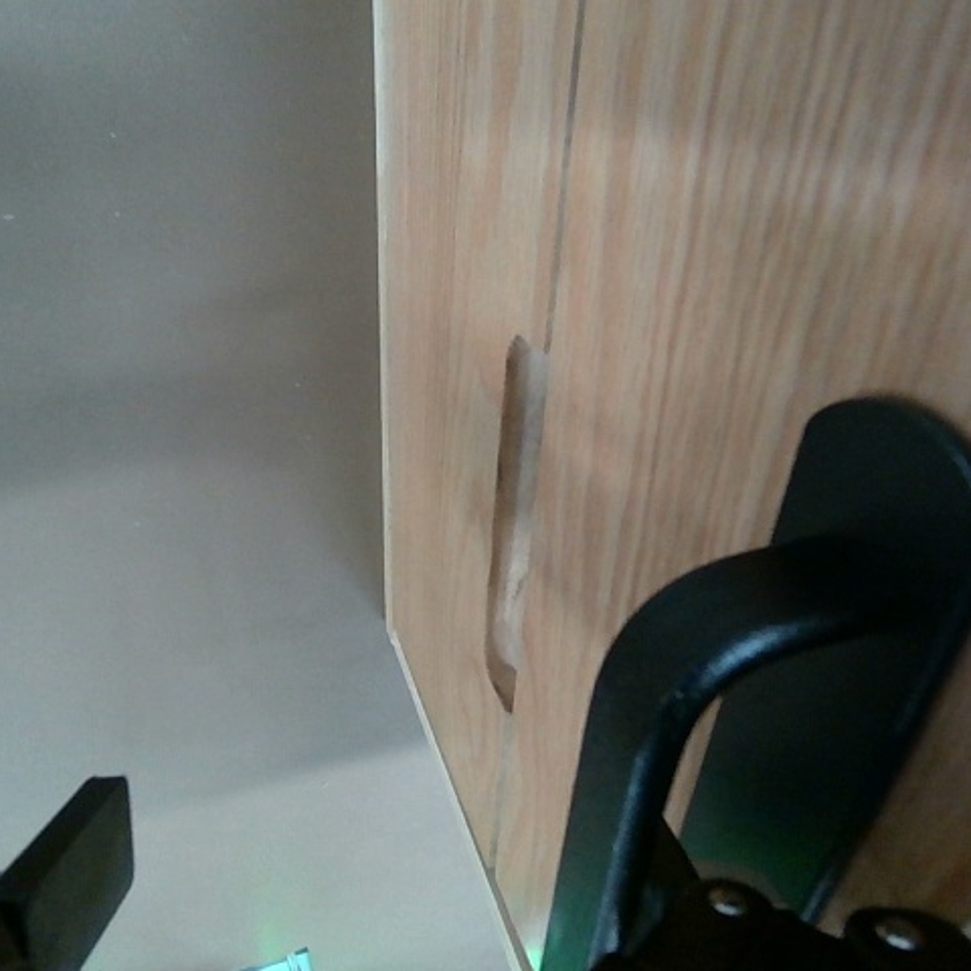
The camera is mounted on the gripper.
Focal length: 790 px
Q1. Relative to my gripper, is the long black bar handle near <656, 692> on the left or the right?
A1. right

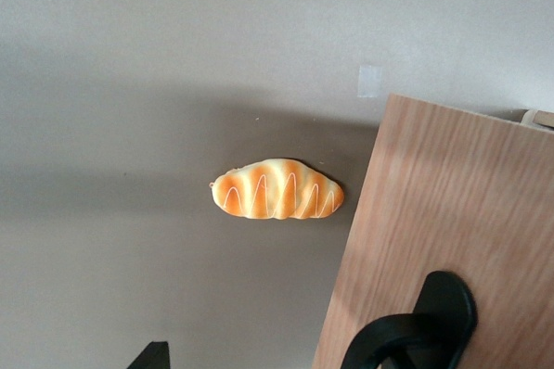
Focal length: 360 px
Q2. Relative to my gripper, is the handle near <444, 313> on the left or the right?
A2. right

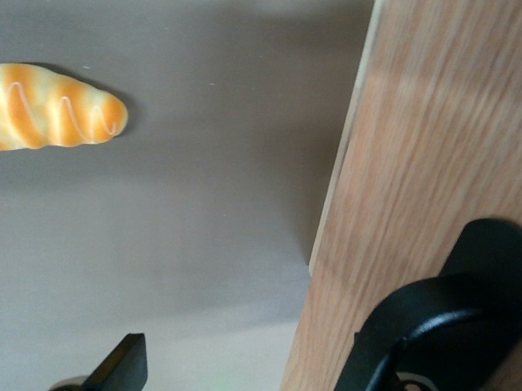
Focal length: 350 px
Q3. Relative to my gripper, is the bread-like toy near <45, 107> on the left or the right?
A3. left

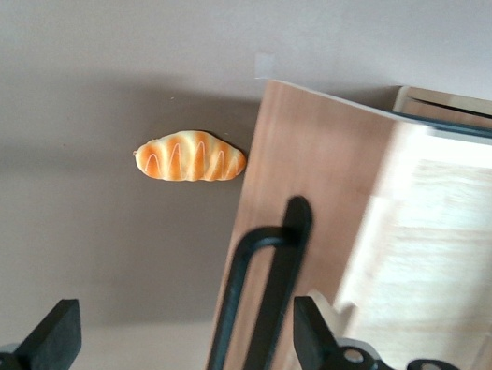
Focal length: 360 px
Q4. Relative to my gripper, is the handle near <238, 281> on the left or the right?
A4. right

